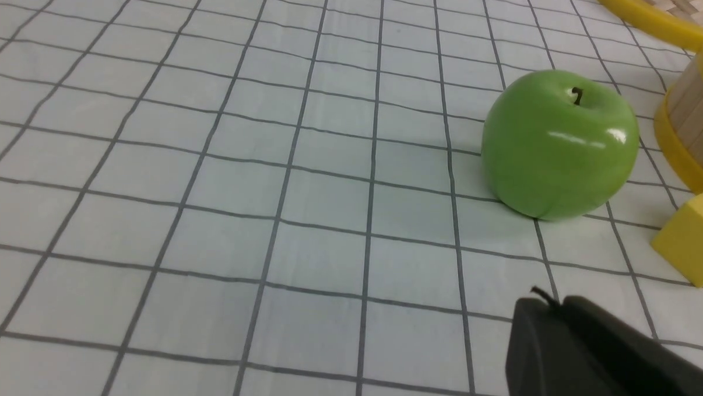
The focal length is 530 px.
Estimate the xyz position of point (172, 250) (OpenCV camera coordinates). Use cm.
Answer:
(-8.4, 2.5, 24.7)

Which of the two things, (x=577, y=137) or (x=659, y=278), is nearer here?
(x=577, y=137)

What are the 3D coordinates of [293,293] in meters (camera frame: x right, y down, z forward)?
(-0.027, 0.044, 0.240)

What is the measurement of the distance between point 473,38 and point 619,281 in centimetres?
25.2

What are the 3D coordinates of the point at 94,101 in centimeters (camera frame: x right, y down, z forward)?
(-15.3, -5.8, 31.6)

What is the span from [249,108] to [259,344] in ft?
0.544

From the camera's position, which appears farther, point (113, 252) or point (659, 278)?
point (659, 278)

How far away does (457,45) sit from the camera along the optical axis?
43.7cm

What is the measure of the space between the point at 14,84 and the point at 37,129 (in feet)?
0.156

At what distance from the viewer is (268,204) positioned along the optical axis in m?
0.278

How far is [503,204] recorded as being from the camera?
1.009 ft

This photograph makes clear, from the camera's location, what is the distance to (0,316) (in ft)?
0.693

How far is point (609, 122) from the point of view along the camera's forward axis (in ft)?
0.859

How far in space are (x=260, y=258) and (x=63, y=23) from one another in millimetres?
249

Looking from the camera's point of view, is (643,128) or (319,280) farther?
(643,128)

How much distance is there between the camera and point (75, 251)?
0.239 meters

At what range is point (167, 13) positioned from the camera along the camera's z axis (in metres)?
0.401

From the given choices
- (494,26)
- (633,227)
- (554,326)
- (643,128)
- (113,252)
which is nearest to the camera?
(554,326)

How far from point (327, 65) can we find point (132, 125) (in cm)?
14.5

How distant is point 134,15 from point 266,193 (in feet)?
0.679

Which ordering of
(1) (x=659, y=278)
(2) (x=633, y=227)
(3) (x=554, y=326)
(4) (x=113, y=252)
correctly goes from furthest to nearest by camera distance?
(2) (x=633, y=227)
(1) (x=659, y=278)
(4) (x=113, y=252)
(3) (x=554, y=326)

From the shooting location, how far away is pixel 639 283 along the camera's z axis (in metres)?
0.279

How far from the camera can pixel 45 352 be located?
0.669 feet
